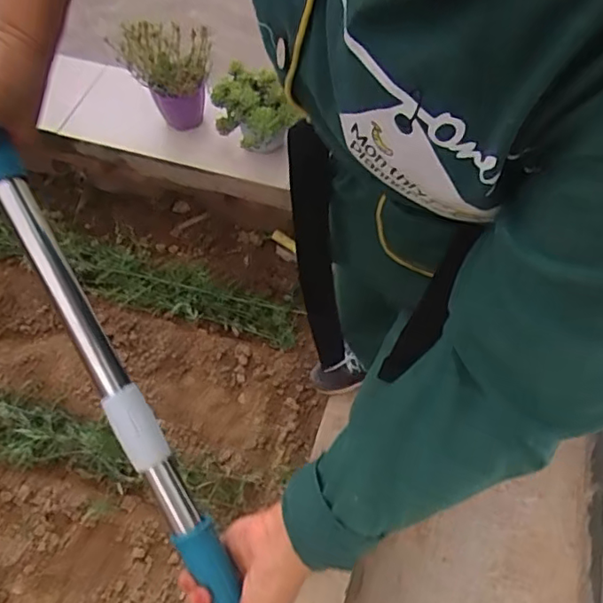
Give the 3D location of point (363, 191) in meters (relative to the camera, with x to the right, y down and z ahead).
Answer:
(0.047, -0.084, 0.436)

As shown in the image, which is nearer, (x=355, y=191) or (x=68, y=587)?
(x=355, y=191)

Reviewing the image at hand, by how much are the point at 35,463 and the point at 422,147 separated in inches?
49.92

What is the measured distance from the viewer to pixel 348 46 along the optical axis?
0.234m

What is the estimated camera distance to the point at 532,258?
0.713 feet

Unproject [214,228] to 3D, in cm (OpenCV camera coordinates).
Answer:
(-24.7, -20.7, 160.2)

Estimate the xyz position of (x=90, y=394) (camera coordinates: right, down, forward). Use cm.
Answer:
(-50.9, 22.3, 136.3)

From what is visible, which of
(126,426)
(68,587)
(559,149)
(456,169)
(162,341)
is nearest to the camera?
(559,149)

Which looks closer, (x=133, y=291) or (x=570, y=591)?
(x=570, y=591)

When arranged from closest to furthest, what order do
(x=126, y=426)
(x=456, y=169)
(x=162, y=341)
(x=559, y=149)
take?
(x=559, y=149), (x=456, y=169), (x=126, y=426), (x=162, y=341)

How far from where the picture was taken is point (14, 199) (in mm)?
415

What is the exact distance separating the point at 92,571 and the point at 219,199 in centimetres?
95.5

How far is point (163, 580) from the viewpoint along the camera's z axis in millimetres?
1160

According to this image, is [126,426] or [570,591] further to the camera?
[570,591]

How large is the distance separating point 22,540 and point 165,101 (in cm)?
100.8

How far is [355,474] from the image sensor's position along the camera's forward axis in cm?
36.6

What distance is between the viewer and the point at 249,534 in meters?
0.419

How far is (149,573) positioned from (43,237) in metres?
0.969

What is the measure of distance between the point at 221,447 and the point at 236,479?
3.60 inches

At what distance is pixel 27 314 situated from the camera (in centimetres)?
145.8

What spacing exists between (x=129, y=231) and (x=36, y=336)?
1.215ft

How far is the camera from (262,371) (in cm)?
139.8

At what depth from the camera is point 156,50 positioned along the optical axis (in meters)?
1.251
